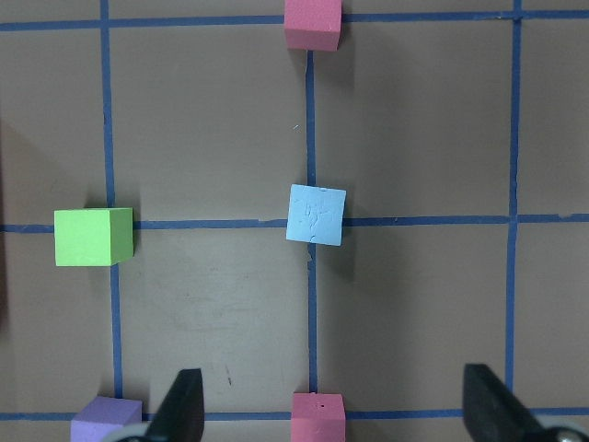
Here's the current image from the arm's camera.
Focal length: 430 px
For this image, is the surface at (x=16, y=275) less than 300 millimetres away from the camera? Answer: no
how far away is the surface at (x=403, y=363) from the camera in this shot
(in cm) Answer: Somewhere near 52.1 centimetres.
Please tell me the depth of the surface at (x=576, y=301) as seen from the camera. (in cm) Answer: 51.5 centimetres.
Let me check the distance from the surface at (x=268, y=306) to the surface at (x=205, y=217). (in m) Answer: About 0.131 metres.
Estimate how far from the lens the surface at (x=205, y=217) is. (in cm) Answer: I'd say 51.4 centimetres.
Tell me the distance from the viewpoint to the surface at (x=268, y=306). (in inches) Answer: About 20.4 inches from the camera.
